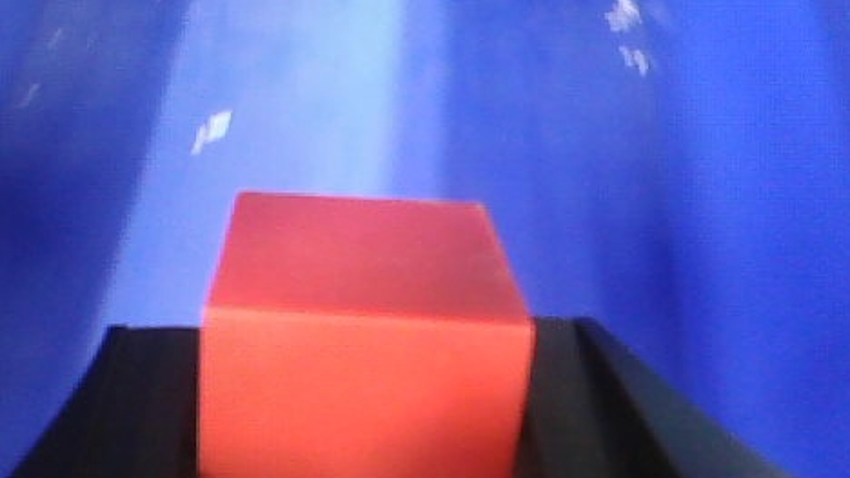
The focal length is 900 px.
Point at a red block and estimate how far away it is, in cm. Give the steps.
Position in the image: (371, 329)
Opposite edges: (200, 384), (524, 399)
Span in pixels = √((524 − 200)² + (399 − 384)²) = 324 px
True span ≈ 3.4 cm
Distance = focal length × true span ÷ span in pixels = 900 × 3.4 ÷ 324 = 9.4 cm
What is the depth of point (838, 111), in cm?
26.9
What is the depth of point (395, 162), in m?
0.411
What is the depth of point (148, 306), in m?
0.366
